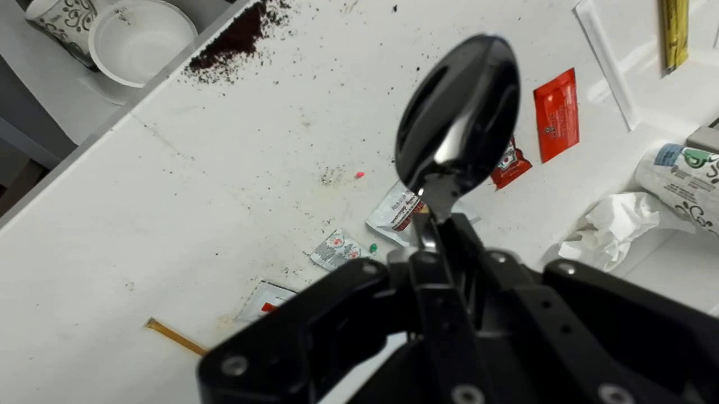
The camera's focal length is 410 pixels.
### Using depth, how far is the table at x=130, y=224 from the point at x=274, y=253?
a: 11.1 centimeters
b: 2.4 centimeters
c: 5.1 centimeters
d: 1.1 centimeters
a

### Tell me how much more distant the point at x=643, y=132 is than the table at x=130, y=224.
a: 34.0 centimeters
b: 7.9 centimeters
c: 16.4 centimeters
c

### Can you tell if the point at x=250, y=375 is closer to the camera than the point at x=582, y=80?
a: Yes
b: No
a

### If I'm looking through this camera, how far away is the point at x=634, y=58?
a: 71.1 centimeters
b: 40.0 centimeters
b

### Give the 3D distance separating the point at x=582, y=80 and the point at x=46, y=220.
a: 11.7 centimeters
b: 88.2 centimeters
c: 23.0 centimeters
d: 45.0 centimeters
d

